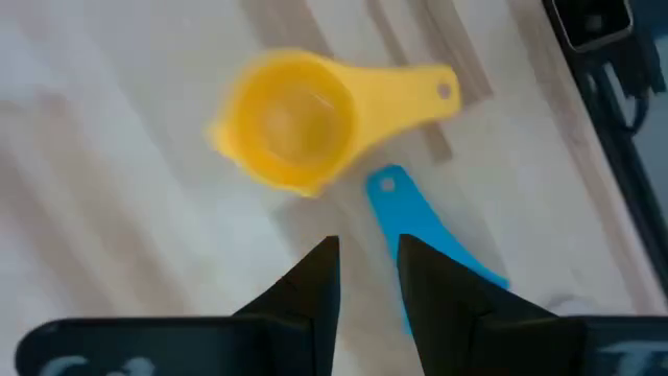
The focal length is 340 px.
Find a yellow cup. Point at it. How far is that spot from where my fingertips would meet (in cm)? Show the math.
Where the fingertips would meet: at (368, 251), depth ≈ 11.0 cm
Yellow cup: at (287, 132), depth ≈ 22.8 cm
Forward = object depth - fingertip depth = 22.8 - 11.0 = 11.8 cm
Right of the fingertips ≈ -4.4 cm
Down from the fingertips ≈ -5.9 cm
Distance = sqrt(forward^2 + right^2 + down^2) = sqrt(11.8^2 + (-4.4)^2 + (-5.9)^2) = 13.9 cm
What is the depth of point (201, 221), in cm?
24.4
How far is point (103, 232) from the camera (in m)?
0.244
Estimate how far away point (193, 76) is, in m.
0.230
